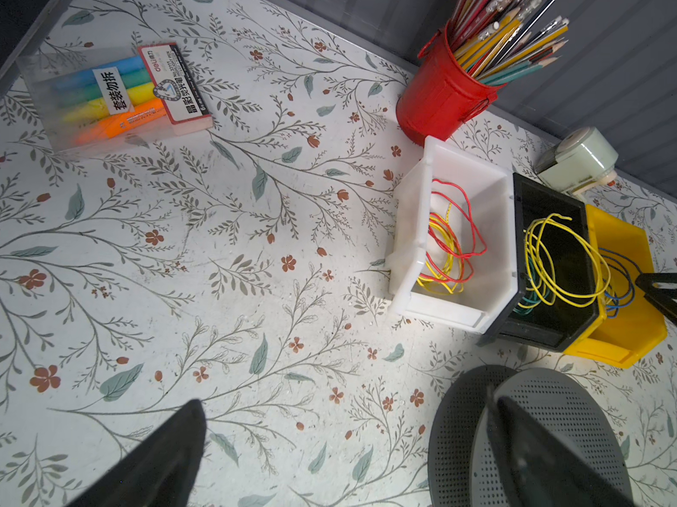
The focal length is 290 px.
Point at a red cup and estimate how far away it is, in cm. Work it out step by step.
Pixel: (446, 98)
Edges: (401, 127), (462, 69)
Size in pixels = √((462 − 401)² + (127 − 69)²) = 84 px
Physical size ≈ 10.5 cm
Distance = focal length × physical size / size in pixels = 290 × 10.5 / 84 = 36.2 cm
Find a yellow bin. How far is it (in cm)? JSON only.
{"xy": [628, 335], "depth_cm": 39.8}
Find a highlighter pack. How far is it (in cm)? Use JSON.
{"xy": [109, 96], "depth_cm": 28.0}
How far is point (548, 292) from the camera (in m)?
0.37
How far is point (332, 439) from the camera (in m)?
0.28
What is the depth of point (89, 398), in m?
0.23
